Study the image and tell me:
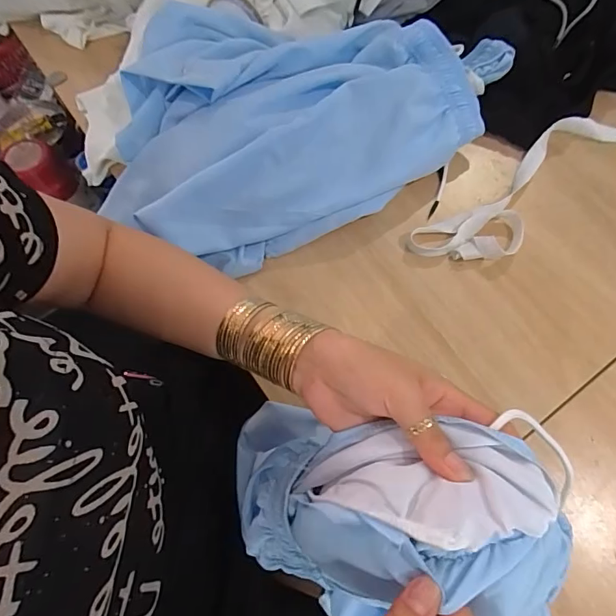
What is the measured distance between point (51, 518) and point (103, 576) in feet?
0.136

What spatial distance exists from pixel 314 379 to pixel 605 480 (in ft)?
1.035

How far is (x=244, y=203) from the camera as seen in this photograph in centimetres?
45.0

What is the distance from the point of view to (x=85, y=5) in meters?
0.620

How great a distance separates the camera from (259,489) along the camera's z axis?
353 millimetres

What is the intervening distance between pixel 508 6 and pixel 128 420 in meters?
0.622

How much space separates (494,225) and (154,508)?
0.435 metres

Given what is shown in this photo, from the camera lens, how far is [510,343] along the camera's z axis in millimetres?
435

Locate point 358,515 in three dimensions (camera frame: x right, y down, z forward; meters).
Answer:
(0.027, 0.105, 0.214)

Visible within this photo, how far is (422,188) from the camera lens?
0.506 meters

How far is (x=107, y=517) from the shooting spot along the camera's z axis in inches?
8.68

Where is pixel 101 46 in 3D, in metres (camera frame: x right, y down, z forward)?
(-0.278, -0.359, 0.641)

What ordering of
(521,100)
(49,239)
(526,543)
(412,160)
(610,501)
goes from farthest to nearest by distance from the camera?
(521,100)
(412,160)
(610,501)
(49,239)
(526,543)

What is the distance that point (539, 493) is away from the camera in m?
0.210

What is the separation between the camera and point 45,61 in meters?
0.647

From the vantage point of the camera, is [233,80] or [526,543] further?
[233,80]

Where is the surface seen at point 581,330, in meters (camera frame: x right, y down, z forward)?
(0.291, 0.023, 0.432)

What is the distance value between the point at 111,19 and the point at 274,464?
2.060 feet

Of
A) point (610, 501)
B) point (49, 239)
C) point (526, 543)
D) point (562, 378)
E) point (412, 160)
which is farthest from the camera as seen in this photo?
point (412, 160)

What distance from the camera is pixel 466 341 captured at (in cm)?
44.2

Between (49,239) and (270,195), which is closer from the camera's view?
(49,239)

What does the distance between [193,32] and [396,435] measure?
19.25 inches

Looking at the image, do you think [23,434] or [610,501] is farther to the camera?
[610,501]
